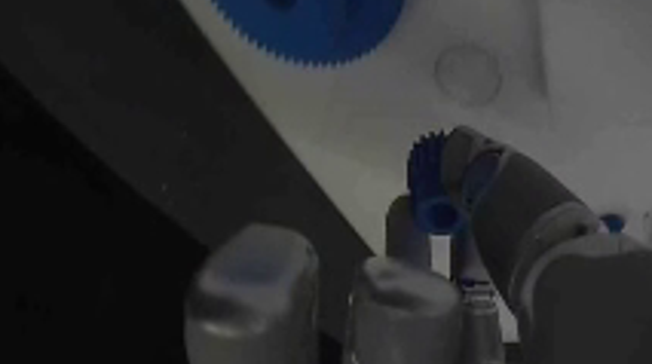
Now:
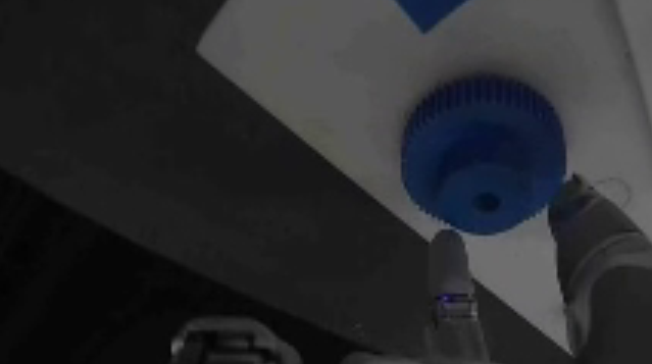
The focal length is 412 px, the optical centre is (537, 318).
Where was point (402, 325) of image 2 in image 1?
[215, 207]
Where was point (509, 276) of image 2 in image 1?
[336, 165]
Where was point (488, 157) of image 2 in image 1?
out of view
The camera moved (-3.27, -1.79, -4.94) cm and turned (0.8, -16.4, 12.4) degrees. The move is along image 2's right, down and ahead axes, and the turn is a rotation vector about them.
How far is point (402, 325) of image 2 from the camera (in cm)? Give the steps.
Same point in image 1: (215, 207)
Lens distortion: too large to triangulate
Depth ≈ 28.3 cm
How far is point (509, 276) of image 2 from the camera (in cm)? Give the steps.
Same point in image 1: (336, 165)
Lens distortion: too large to triangulate
Depth ≈ 23.6 cm
